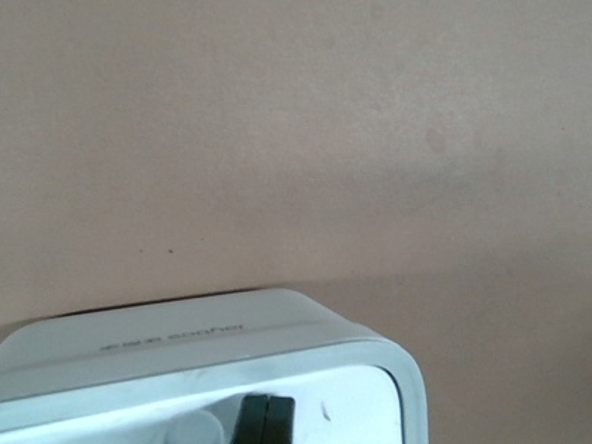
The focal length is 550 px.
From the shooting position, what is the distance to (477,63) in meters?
0.296

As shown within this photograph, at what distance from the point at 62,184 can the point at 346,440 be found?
0.535ft

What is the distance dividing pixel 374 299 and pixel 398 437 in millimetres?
123

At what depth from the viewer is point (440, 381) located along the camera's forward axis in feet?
1.011

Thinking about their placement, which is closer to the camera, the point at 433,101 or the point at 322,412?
the point at 322,412

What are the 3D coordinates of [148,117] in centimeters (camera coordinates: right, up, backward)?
(-6.7, 4.7, -24.9)

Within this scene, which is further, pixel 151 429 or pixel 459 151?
pixel 459 151

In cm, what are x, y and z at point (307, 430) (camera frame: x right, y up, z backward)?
(0.3, -6.4, -16.4)

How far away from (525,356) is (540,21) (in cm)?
19.4

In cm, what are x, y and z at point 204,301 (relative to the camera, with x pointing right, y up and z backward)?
(-4.2, -3.7, -25.2)

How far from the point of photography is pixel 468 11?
29.2 cm

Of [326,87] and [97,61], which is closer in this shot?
[97,61]

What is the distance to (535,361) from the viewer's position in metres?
0.327

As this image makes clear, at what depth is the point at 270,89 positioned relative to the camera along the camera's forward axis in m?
0.264

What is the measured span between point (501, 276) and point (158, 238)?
0.194 meters

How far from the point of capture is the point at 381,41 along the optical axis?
278 millimetres

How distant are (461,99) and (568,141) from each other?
0.077 m

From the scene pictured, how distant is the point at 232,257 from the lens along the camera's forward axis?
0.873ft

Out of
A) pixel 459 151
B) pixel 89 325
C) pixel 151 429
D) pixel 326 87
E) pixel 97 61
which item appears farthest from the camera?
pixel 459 151

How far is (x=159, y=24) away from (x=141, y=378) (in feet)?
0.540

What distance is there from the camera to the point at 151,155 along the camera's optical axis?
251 mm

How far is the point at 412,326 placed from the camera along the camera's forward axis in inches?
11.79

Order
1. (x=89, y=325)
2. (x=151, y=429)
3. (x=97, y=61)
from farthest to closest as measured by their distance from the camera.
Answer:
(x=97, y=61)
(x=89, y=325)
(x=151, y=429)
